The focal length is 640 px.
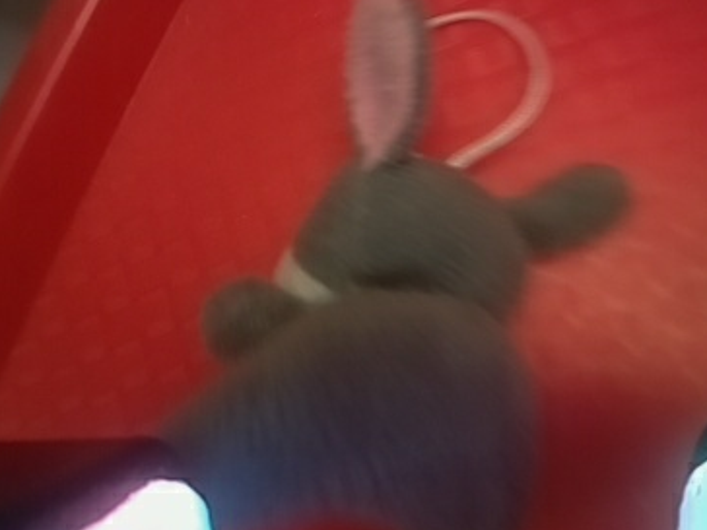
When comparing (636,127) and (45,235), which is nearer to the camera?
(636,127)

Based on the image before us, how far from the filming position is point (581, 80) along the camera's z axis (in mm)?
119

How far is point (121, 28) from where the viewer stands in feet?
0.45

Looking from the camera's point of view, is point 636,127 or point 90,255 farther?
point 90,255

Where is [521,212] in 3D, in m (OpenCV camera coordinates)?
(0.030, -0.009, 0.113)

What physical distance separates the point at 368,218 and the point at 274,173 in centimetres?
4.9

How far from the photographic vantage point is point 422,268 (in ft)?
0.29

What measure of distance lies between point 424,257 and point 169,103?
0.08 meters

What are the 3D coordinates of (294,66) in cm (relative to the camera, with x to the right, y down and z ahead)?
(-1.3, -4.2, 13.6)

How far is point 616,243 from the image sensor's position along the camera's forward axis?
0.12 meters

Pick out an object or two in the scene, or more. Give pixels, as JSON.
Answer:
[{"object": "gray animal", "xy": [387, 365]}]

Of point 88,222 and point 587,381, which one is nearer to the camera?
point 587,381

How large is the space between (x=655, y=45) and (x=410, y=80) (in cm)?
5.8

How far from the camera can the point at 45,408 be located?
144mm

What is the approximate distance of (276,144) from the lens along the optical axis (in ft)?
0.44

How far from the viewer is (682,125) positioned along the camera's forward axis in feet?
0.37

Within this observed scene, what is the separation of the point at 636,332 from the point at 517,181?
36 mm

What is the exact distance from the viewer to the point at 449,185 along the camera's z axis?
0.311 ft
